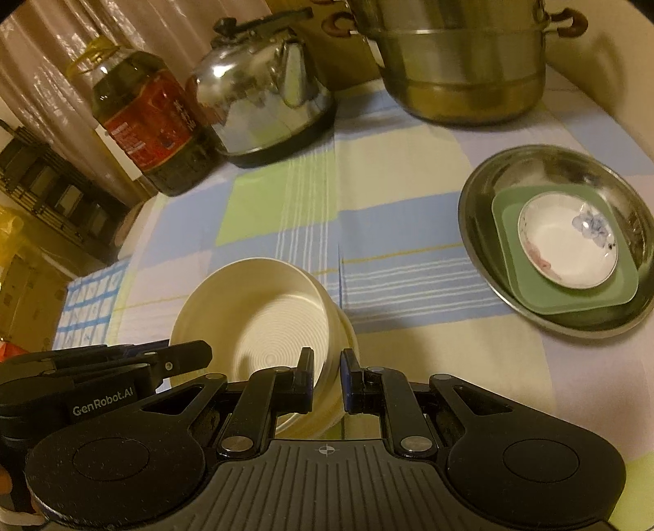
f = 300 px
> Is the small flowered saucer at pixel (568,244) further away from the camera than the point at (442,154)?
No.
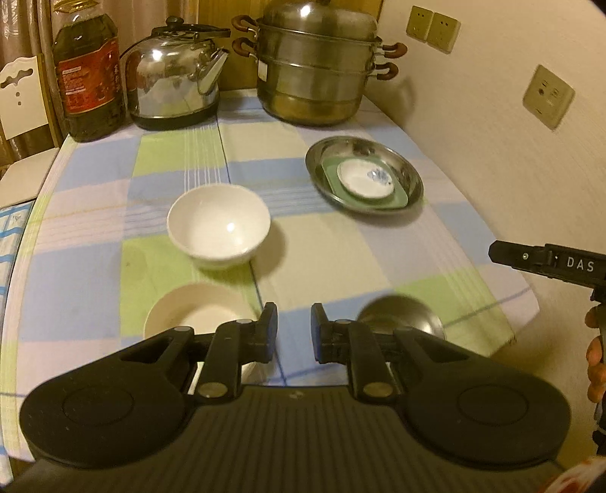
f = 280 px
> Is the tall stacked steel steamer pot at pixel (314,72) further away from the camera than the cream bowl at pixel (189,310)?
Yes.
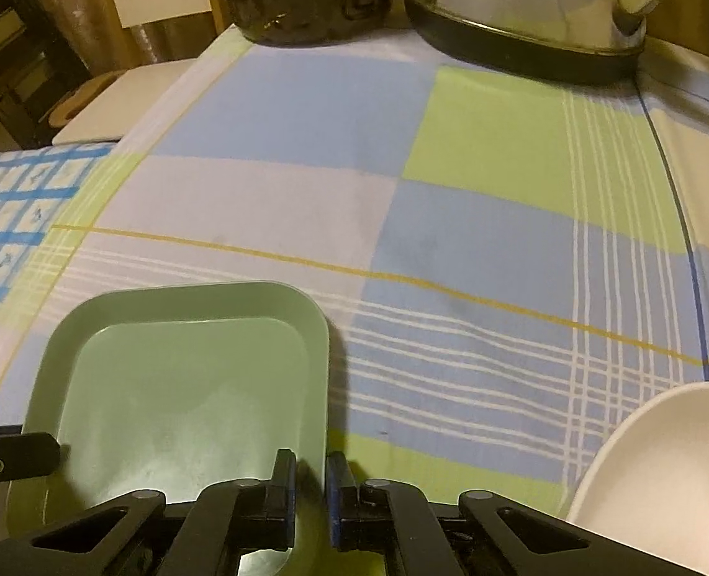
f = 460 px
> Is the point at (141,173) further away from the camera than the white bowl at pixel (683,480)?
Yes.
